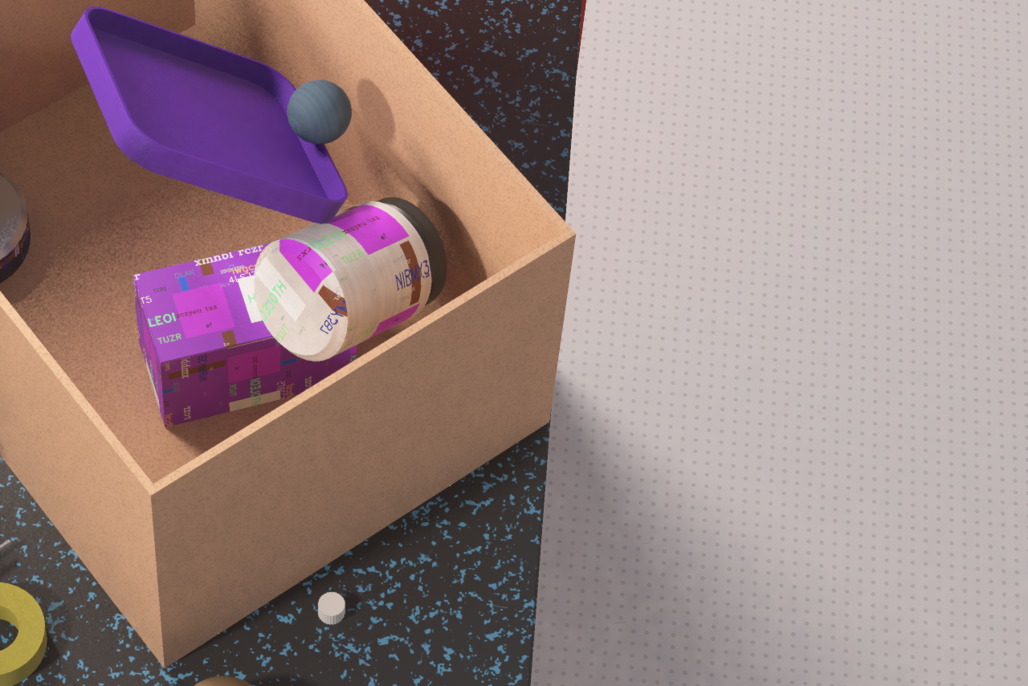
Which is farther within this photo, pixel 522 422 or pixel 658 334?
pixel 658 334

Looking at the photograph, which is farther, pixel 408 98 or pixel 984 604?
pixel 984 604

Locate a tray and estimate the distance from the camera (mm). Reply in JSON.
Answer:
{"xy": [204, 116], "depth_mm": 1873}

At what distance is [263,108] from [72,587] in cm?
32.2

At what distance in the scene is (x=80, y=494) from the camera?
71.88 inches

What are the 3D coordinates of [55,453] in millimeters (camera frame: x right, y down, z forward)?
(-273, 66, 1824)

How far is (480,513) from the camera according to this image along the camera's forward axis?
1.949 metres

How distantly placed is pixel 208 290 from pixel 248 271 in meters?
0.029

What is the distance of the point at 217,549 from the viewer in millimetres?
1801

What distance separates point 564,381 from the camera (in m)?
2.886

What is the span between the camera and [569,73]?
2.136 metres

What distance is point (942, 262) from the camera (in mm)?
2983

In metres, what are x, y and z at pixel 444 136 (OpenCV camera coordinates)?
(-0.042, -0.126, 1.874)

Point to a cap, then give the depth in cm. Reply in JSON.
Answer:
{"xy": [331, 608], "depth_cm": 189.4}

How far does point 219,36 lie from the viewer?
6.914ft

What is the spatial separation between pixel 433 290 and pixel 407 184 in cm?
9.5

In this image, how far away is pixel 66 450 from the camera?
1799 millimetres

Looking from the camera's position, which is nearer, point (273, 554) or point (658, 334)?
point (273, 554)

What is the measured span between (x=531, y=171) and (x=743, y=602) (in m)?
0.794
